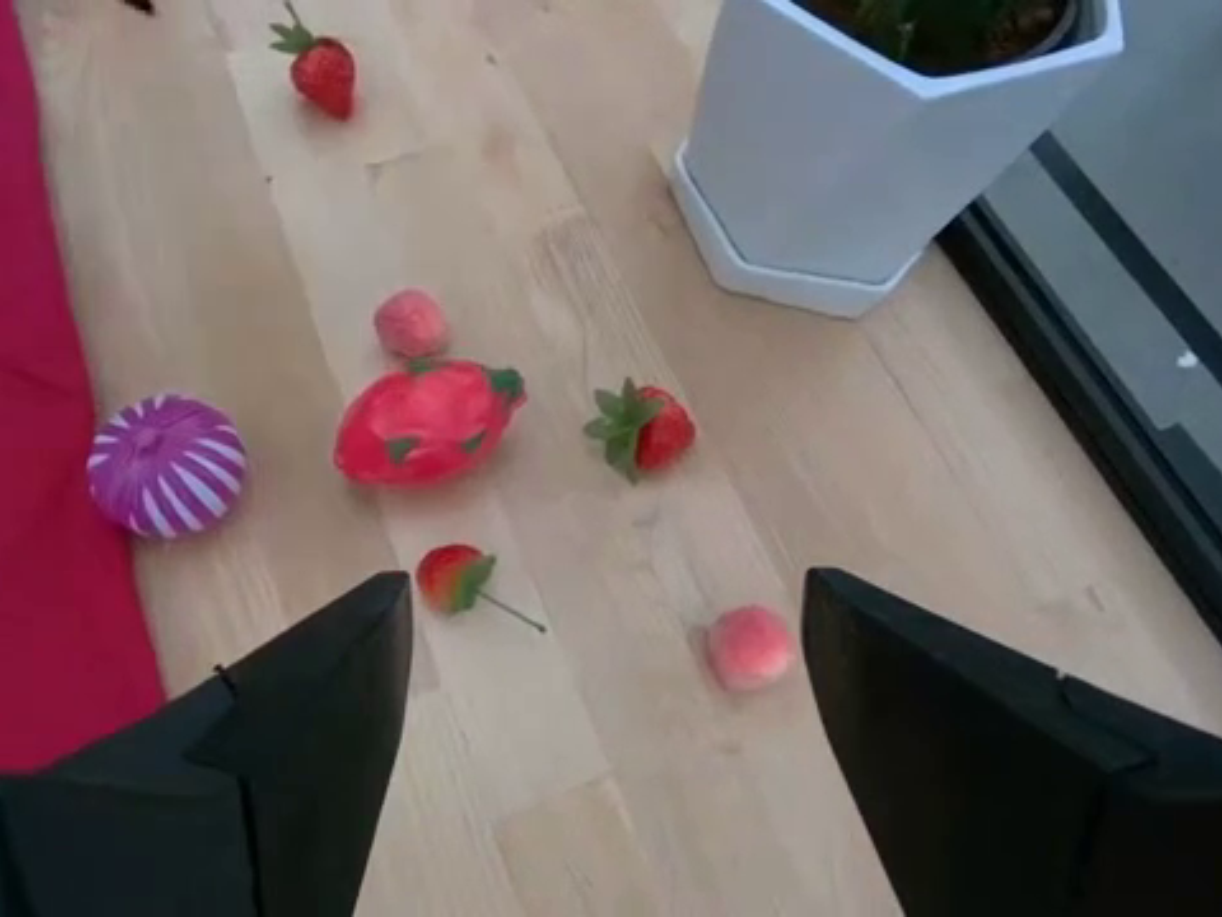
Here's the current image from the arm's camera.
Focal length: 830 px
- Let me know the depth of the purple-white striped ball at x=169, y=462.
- Roughly 29.4 cm.
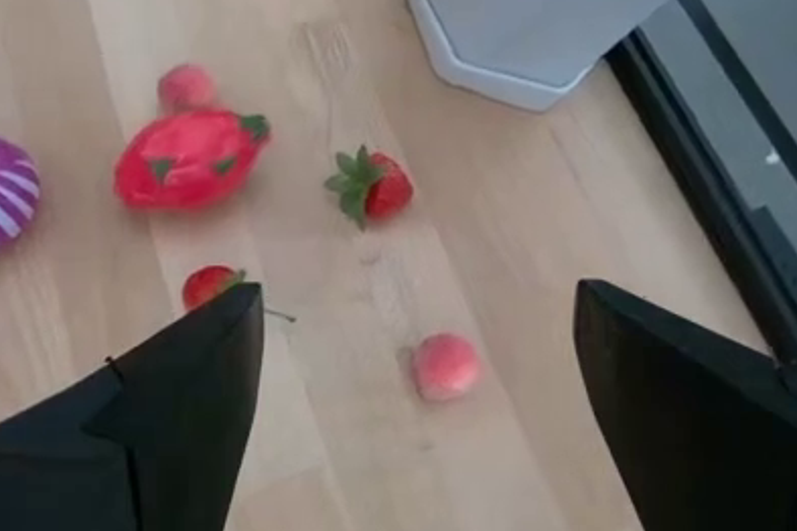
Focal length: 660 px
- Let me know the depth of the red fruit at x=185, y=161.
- Roughly 29.5 cm.
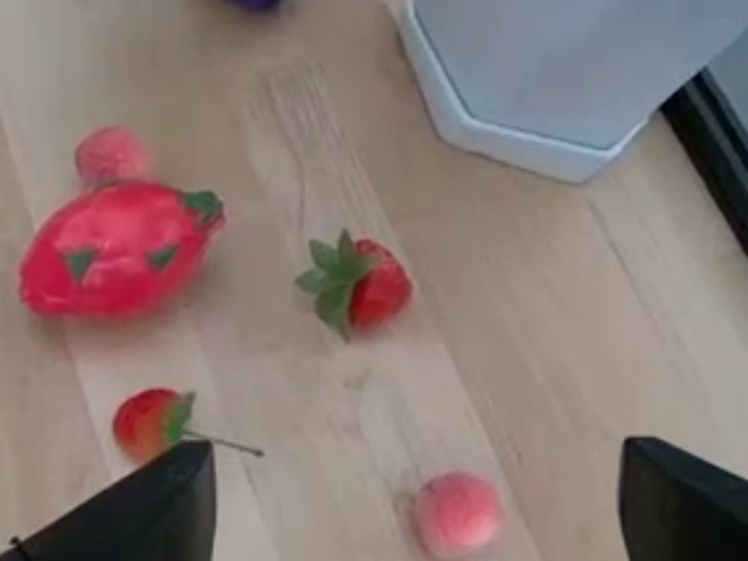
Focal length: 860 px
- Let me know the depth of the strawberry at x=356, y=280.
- Roughly 32.4 cm.
